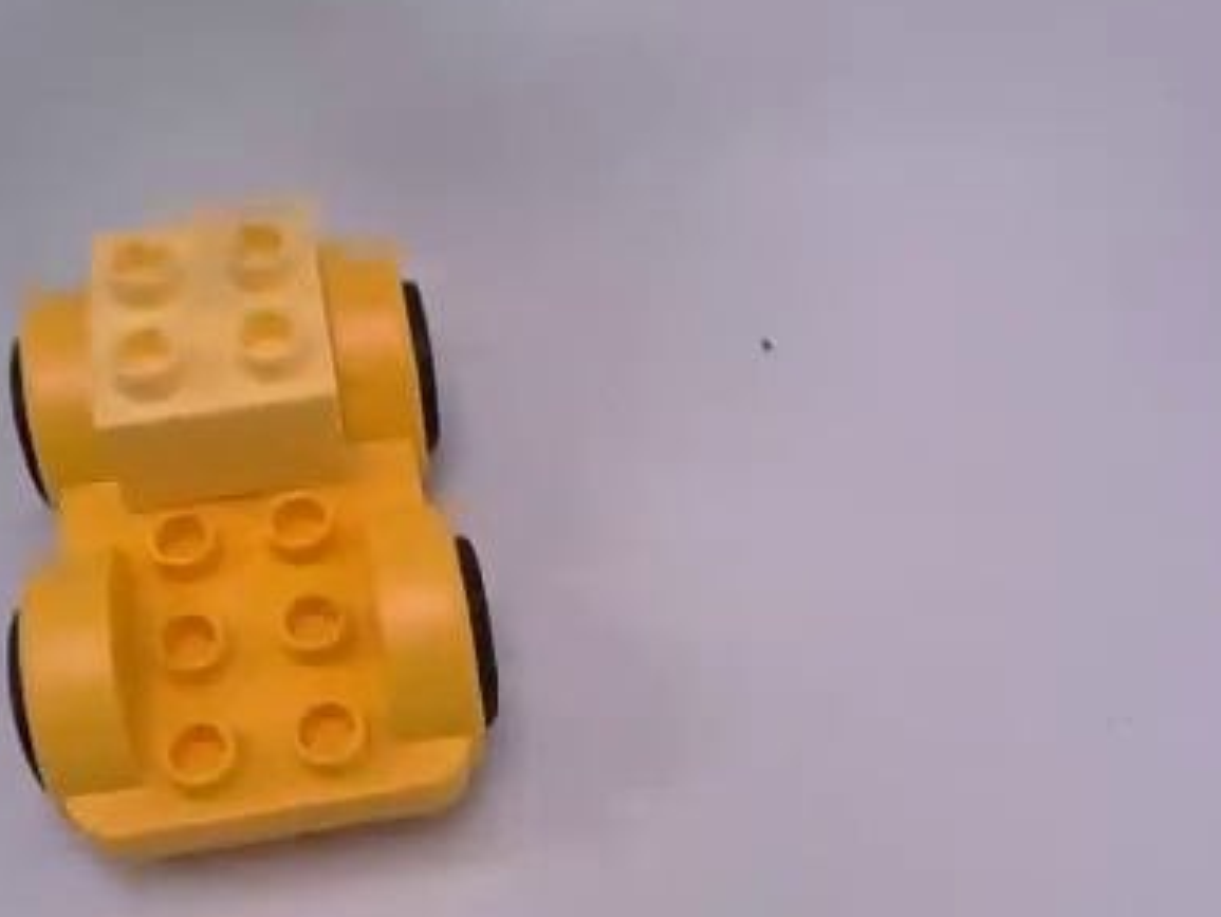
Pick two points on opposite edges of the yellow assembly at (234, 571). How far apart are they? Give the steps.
Actual size ≈ 8.7 cm
Edge pixels: (177, 224), (279, 837)
Size in the image = √((279 − 177)² + (837 − 224)²) = 621 px
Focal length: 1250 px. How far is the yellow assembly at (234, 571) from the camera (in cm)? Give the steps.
Distance from the camera = focal length × actual size / size in the image = 1250 × 8.7 / 621 = 17.5 cm
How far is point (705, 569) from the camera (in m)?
0.192
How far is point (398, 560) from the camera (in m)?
0.157
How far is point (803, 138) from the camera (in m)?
0.239
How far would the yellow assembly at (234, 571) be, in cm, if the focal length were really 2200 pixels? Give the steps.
Distance from the camera = focal length × actual size / size in the image = 2200 × 8.7 / 621 = 30.8 cm
